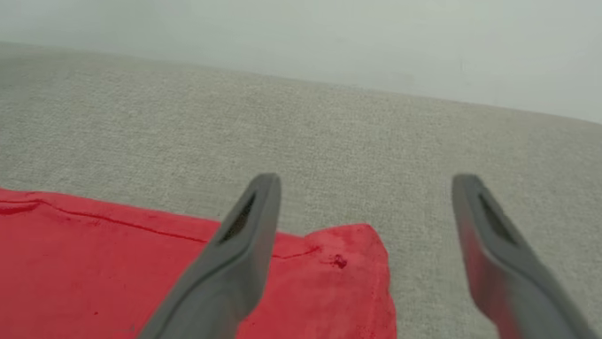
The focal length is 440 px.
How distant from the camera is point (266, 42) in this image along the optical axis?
0.593 meters

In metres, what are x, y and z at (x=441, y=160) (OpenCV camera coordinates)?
(0.103, -0.007, 0.310)

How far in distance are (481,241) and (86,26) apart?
2.221ft

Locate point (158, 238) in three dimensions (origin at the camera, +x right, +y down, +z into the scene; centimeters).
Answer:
(-7.4, 3.6, 23.9)

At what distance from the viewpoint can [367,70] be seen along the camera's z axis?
58.7 centimetres

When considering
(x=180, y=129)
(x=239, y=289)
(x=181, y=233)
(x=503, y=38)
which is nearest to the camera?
(x=239, y=289)

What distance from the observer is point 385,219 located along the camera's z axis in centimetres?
25.8

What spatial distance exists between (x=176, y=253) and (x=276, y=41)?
0.418 m

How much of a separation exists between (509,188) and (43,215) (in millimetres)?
284

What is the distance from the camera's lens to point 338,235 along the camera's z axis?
9.16 inches

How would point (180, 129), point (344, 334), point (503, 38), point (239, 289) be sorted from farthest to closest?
1. point (503, 38)
2. point (180, 129)
3. point (344, 334)
4. point (239, 289)

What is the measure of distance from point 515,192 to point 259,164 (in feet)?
0.576

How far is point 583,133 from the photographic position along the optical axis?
370mm

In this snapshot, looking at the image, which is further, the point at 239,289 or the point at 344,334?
the point at 344,334

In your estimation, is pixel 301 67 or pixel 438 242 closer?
pixel 438 242

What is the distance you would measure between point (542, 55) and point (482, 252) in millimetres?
544

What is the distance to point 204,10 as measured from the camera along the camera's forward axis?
583 millimetres

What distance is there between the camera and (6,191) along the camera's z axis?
0.263 meters

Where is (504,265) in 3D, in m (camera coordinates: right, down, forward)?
(0.037, 0.018, 0.076)

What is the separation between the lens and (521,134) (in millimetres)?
352

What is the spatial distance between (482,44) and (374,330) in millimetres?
454

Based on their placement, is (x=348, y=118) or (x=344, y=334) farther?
(x=348, y=118)

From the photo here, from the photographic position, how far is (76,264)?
0.227 meters
